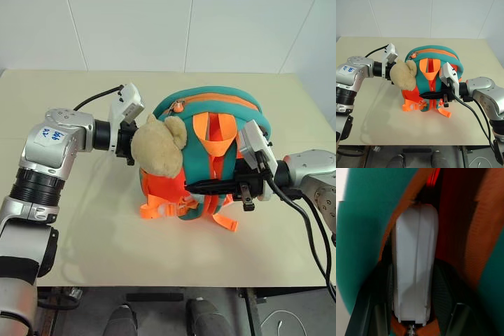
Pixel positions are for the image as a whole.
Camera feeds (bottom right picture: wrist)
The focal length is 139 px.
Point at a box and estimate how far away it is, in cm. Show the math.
Position in the image: (414, 262)
Edges: (394, 262), (432, 266)
Apparent size = sqrt((432 - 394)**2 + (266 - 262)**2) = 38 px
Physical size ~ 2.1 cm
Depth = focal length * physical size / apparent size = 139 * 2.1 / 38 = 7.7 cm
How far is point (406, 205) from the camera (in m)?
0.065
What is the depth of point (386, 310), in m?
0.061
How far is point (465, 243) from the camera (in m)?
0.071
